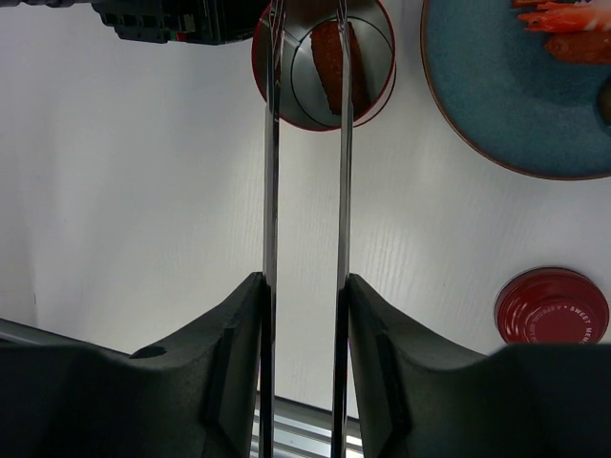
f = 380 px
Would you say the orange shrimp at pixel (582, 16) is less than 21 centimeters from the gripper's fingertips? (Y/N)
N

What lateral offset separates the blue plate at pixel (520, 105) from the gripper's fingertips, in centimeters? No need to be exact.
16 centimeters to the right

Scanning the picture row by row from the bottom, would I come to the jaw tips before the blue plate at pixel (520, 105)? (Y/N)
Y

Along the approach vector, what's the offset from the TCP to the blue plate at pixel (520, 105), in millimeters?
167 millimeters

